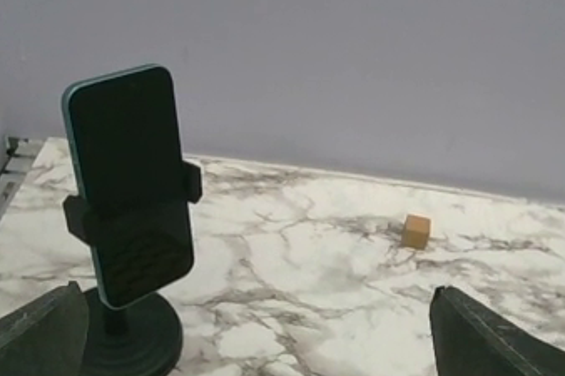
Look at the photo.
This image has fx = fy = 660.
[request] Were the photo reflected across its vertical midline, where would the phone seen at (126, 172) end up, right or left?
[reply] Right.
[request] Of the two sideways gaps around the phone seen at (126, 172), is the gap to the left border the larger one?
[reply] No.
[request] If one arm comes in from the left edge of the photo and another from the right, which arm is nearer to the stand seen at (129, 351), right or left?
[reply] Left.
